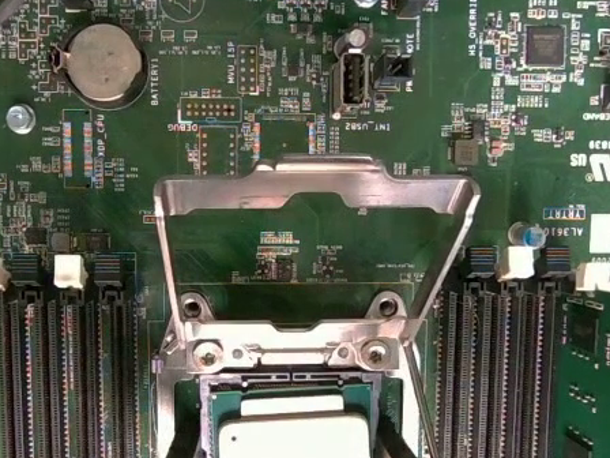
Please report the distance between the lens and pixel [233, 127]. Use a full sentence.
The distance from the camera to pixel [233, 127] comes out to 0.153 m.
How far back from the lens is pixel [422, 56]? Tell me briefly.
The image puts pixel [422, 56] at a depth of 0.159 m.
Give me the range from the camera to pixel [347, 26]. Use a full sentence.
The distance from the camera to pixel [347, 26] comes out to 0.157 m.
